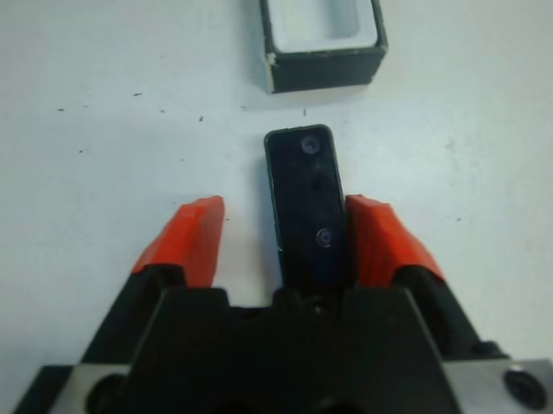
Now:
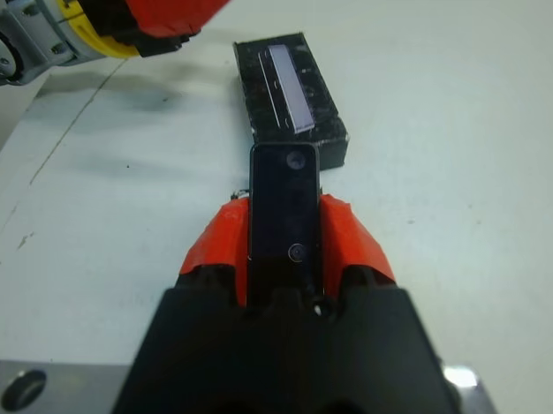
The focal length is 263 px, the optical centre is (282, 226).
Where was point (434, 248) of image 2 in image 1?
out of view
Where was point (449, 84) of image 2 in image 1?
out of view
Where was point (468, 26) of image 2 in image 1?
out of view
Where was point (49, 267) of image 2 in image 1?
out of view
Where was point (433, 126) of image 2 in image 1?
out of view
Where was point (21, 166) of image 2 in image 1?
out of view
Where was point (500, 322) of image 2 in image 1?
[513, 19]
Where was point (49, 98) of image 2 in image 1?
out of view
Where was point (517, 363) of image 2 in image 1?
[526, 49]
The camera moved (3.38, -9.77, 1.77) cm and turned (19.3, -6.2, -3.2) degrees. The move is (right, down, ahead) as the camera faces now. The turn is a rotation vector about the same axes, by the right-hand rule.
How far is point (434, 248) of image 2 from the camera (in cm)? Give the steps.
In image 1: out of view, so can't triangulate
Depth by eye ≈ 14.1 cm
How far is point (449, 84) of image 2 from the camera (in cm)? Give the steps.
In image 1: out of view, so can't triangulate
Depth by eye ≈ 19.4 cm
